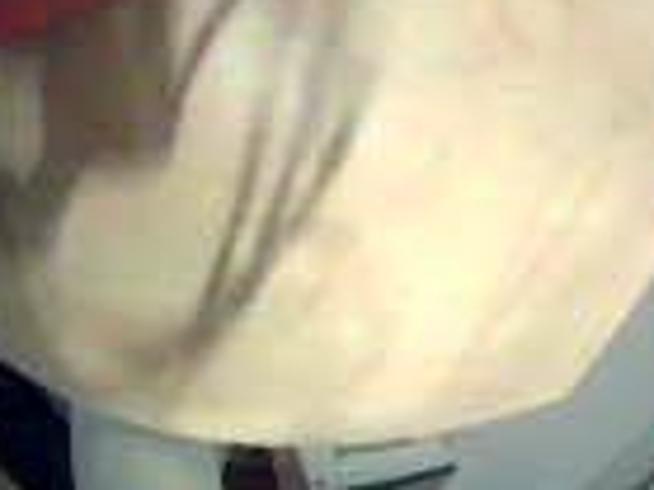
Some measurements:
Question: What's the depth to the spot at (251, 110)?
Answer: Maybe 3.9 inches.

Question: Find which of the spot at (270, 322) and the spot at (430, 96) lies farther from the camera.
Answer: I'd go with the spot at (270, 322).

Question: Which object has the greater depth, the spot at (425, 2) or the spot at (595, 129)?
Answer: The more distant is the spot at (595, 129).

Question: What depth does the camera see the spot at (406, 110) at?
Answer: Close to 4.1 inches.

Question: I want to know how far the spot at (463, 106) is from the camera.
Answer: It's roughly 4.1 inches from the lens.

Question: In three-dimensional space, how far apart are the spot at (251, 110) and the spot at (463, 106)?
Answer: ~2.6 inches

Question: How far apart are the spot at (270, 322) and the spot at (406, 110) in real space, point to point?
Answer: ~3.8 inches

